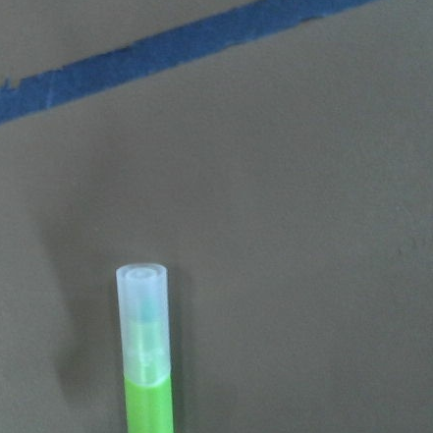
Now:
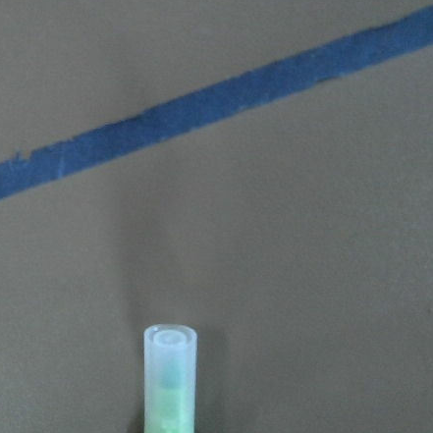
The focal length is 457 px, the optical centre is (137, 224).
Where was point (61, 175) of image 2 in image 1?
[49, 105]
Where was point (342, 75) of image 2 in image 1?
[324, 15]
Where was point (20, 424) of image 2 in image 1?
[2, 359]
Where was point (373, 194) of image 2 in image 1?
[350, 135]
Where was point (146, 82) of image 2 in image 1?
[136, 14]
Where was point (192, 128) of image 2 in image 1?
[180, 62]
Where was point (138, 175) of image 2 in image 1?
[126, 108]
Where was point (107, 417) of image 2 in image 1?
[89, 353]
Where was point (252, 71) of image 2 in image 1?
[239, 7]
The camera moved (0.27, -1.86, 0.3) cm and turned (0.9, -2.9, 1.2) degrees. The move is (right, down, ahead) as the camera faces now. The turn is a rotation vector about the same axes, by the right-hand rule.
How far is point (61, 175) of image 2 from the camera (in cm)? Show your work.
In image 1: (49, 105)
Lens distortion: small
Without the rotation = (49, 105) rotated by (-0.9, 2.9, -1.2) degrees = (71, 115)
Parallax in y = 115 − 175 = -60 px
Pixels from centre = 115 − 224 = -109 px
Depth = (focal length × move down − pixels from centre × move ahead) / parallax = (457 × (-1.86) − (-109) × 0.3) / (-60) = (-850.02 − (-32.7)) / (-60) = -817.32 / (-60) = 13.6 cm
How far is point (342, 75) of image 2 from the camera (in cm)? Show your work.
In image 1: (324, 15)
Lens distortion: small
Without the rotation = (324, 15) rotated by (-0.9, 2.9, -1.2) degrees = (346, 15)
Parallax in y = 15 − 75 = -60 px
Pixels from centre = 15 − 224 = -209 px
Depth = (focal length × move down − pixels from centre × move ahead) / parallax = (457 × (-1.86) − (-209) × 0.3) / (-60) = (-850.02 − (-62.7)) / (-60) = -787.32 / (-60) = 13.1 cm
